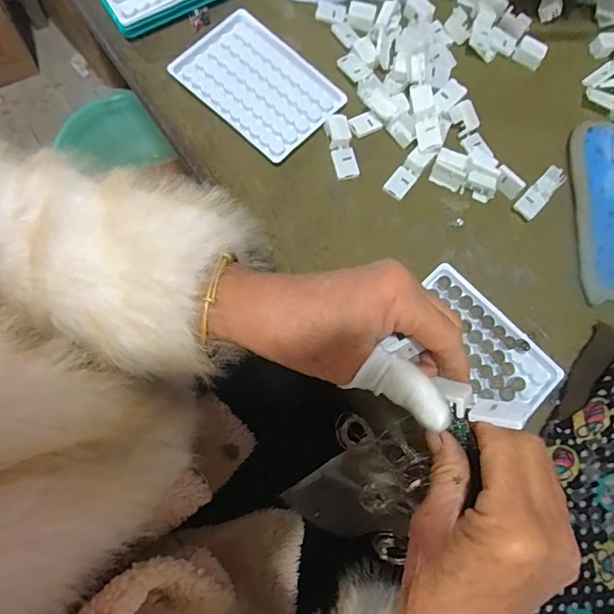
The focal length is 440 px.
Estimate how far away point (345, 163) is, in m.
0.377
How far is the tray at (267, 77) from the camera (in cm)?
38.6
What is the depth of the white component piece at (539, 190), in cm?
38.4
